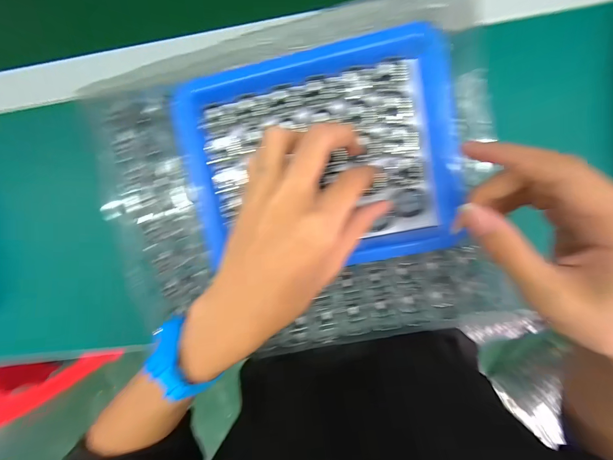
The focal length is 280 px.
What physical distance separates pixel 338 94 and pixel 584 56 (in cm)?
29.5

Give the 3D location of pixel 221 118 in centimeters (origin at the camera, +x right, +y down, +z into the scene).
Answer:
(-7.4, -9.7, 24.2)

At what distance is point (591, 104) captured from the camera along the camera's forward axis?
0.294 metres

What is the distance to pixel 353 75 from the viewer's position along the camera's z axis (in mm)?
228

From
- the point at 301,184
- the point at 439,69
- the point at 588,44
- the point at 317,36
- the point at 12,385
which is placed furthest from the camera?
the point at 12,385

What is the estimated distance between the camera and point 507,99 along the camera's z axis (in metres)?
0.398

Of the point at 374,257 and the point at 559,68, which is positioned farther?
the point at 559,68

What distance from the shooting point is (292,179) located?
0.526 feet

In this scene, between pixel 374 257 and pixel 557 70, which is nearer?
pixel 374 257

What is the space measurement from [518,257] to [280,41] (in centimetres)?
25.6

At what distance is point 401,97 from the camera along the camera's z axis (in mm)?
226

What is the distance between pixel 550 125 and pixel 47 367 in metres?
1.497

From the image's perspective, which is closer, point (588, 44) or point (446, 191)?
point (446, 191)

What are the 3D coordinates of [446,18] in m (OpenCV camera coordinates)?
(0.122, -0.183, 0.237)

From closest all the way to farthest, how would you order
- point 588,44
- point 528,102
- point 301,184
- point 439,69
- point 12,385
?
point 301,184, point 439,69, point 588,44, point 528,102, point 12,385

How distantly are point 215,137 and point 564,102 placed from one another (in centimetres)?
40.1

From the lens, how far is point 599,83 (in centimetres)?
28.5

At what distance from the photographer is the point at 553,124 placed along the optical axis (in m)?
0.341

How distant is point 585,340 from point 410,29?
9.58 inches

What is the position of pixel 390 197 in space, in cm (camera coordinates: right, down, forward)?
(7.4, -2.9, 24.3)

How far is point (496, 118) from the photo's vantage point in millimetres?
421

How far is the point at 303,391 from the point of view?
360 mm

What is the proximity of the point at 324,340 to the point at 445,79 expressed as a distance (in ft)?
0.839
